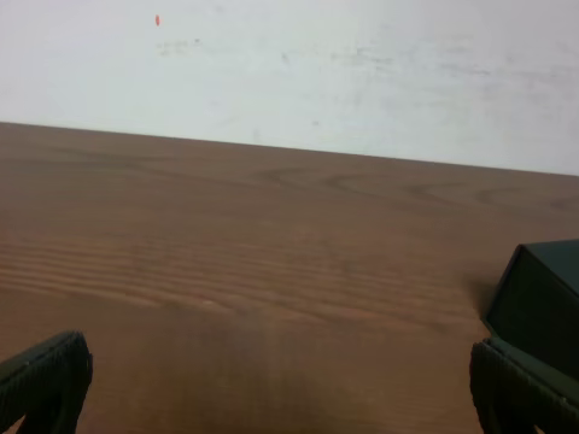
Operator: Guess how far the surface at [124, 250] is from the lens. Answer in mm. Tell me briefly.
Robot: In camera coordinates, the surface at [124, 250] has a depth of 376 millimeters.
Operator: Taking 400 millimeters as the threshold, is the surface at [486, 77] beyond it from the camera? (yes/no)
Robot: Yes
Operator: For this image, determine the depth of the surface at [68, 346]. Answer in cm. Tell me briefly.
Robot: The estimated depth of the surface at [68, 346] from the camera is 8.6 centimeters.
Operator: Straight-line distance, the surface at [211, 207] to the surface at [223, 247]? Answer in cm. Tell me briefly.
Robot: From the surface at [211, 207] to the surface at [223, 247] it is 7.7 centimeters.
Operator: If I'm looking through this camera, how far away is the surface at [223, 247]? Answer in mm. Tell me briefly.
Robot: Relative to the camera, the surface at [223, 247] sits at a depth of 393 millimeters.
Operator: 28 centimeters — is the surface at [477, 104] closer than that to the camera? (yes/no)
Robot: No
